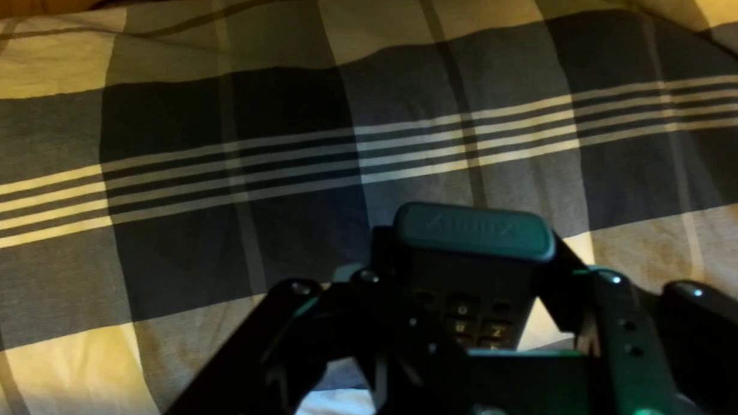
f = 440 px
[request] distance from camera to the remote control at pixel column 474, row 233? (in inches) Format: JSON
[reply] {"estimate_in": 6}
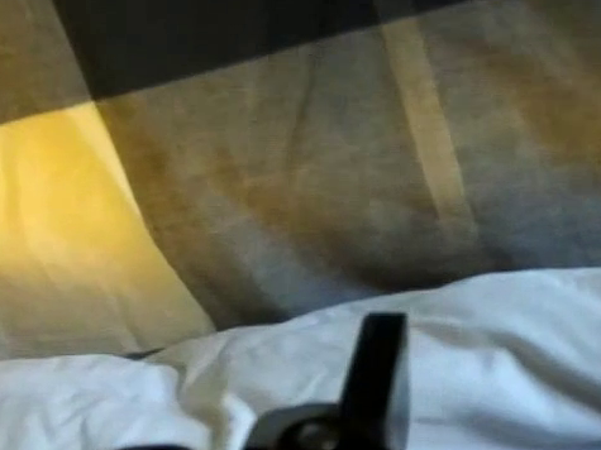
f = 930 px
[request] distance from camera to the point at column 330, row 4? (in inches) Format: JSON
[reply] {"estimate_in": 9}
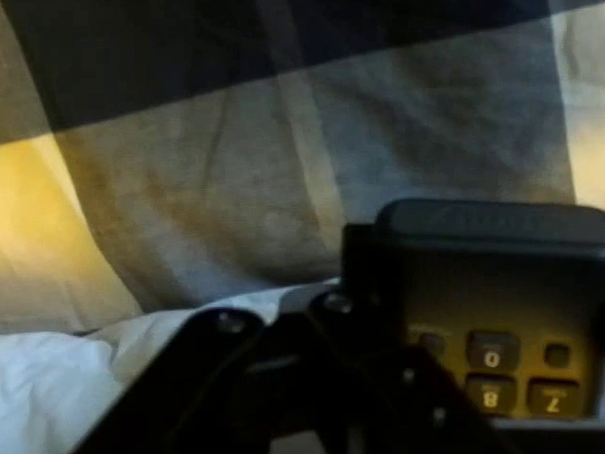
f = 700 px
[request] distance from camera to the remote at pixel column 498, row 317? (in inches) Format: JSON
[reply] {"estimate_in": 6}
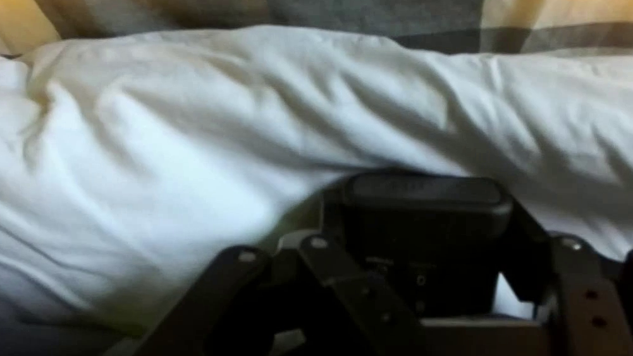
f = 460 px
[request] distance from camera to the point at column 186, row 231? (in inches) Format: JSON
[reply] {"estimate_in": 6}
